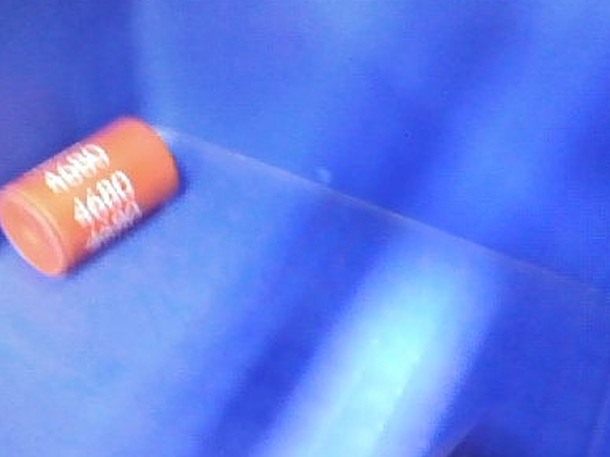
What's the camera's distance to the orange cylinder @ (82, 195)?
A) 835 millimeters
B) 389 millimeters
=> B)
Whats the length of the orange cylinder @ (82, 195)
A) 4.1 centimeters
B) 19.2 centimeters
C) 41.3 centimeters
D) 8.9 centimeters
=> D)
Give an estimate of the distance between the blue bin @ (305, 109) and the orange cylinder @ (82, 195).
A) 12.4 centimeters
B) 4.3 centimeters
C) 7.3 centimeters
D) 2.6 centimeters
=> A)
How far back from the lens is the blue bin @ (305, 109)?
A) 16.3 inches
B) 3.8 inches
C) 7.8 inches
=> A)
